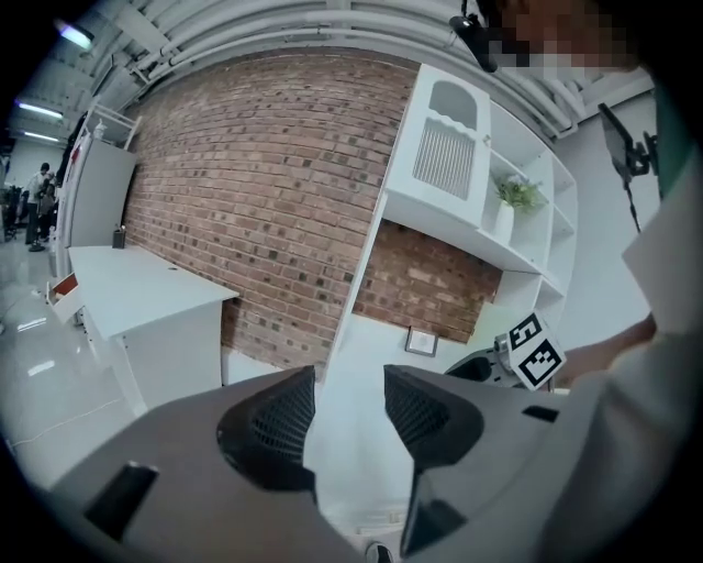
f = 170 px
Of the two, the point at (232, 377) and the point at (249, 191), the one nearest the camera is the point at (249, 191).
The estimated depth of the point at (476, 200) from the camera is 398 millimetres.
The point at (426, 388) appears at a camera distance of 63 millimetres.
